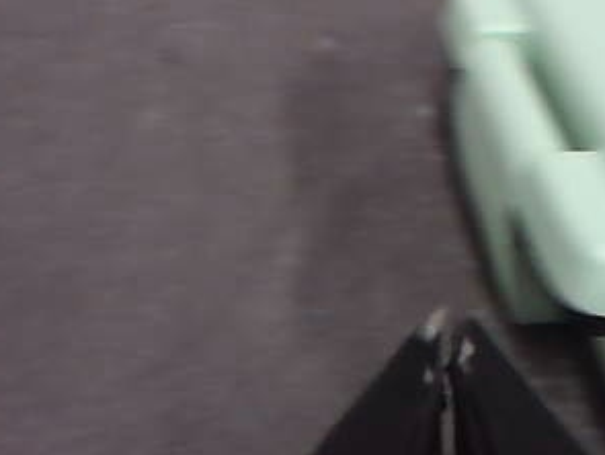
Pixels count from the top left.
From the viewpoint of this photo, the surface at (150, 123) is 16.5 in away.
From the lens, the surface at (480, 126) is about 12.5 in away.
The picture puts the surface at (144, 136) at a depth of 16.2 in.
